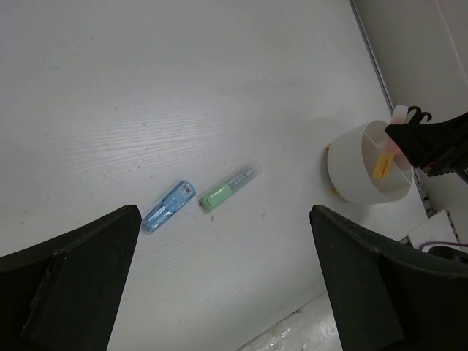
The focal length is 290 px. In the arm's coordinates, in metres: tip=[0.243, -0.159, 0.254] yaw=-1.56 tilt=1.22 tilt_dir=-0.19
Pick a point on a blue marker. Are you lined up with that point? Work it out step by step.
Blue marker: pixel (183, 193)
Going straight down, the gripper lands at: (137, 241)
Error right in the picture ≈ 0.052 m
Error up in the picture ≈ 0.064 m
Picture right, in the arm's axes = (cos(yaw), sin(yaw)) = (cos(-1.56), sin(-1.56)) = (0.011, -1.000)
Picture up, in the arm's axes = (-sin(yaw), cos(yaw)) = (1.000, 0.011)
Move = error right * picture right + error up * picture up = 0.052 * (0.011, -1.000) + 0.064 * (1.000, 0.011) = (0.065, -0.051) m
Goal = tip + move = (0.243, -0.159) + (0.065, -0.051) = (0.308, -0.210) m
Distance to move = sqrt(0.065^2 + (-0.051)^2) = 0.083 m
Lined up (within 0.02 m)? 0.083 >= 0.02, so no
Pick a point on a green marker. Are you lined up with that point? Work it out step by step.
Green marker: pixel (229, 186)
Going straight down, the gripper lands at: (137, 241)
Error right in the picture ≈ 0.128 m
Error up in the picture ≈ 0.086 m
Picture right, in the arm's axes = (cos(yaw), sin(yaw)) = (cos(-1.56), sin(-1.56)) = (0.011, -1.000)
Picture up, in the arm's axes = (-sin(yaw), cos(yaw)) = (1.000, 0.011)
Move = error right * picture right + error up * picture up = 0.128 * (0.011, -1.000) + 0.086 * (1.000, 0.011) = (0.087, -0.127) m
Goal = tip + move = (0.243, -0.159) + (0.087, -0.127) = (0.330, -0.286) m
Distance to move = sqrt(0.087^2 + (-0.127)^2) = 0.154 m
Lined up (within 0.02 m)? 0.154 >= 0.02, so no
